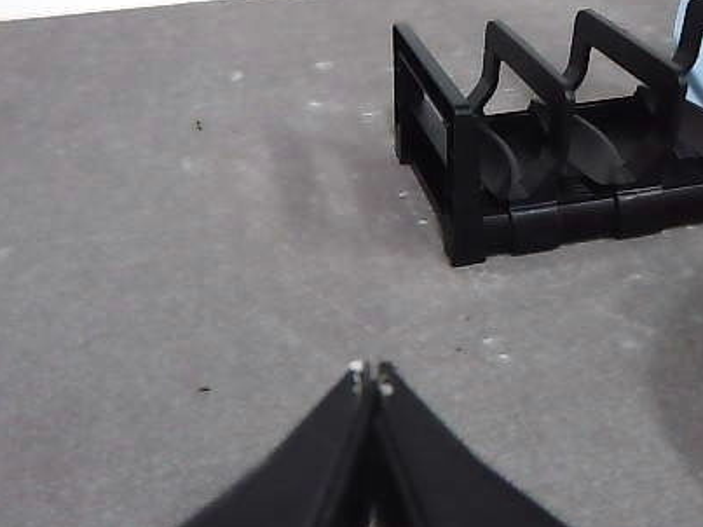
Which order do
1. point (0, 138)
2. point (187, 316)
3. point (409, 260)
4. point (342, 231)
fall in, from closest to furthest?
point (187, 316)
point (409, 260)
point (342, 231)
point (0, 138)

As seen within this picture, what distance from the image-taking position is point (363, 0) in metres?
0.701

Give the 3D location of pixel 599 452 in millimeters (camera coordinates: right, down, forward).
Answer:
(83, 63, 268)

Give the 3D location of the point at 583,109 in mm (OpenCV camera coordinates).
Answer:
(132, -88, 446)

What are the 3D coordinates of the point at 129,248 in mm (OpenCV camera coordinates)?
(-107, -7, 386)

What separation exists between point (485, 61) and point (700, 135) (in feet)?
0.387

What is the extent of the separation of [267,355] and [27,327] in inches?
4.19

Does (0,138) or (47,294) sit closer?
(47,294)

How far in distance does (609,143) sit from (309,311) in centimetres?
17.8

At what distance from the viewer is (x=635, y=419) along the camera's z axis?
0.913ft

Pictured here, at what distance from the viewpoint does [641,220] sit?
1.206 feet

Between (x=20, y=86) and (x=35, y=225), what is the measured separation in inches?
8.22

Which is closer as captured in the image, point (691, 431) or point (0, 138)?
point (691, 431)

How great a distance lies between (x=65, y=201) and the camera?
42.9 centimetres

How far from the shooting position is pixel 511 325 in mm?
323

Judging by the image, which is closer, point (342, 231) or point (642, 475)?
point (642, 475)

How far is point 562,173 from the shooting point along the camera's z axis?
382 millimetres

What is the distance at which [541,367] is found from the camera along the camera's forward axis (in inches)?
11.92

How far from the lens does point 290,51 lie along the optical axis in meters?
0.606

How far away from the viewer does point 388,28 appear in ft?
2.092

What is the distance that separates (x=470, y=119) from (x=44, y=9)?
0.538m

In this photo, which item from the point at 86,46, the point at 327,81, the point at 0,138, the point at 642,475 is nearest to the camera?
the point at 642,475

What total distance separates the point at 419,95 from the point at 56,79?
12.21 inches
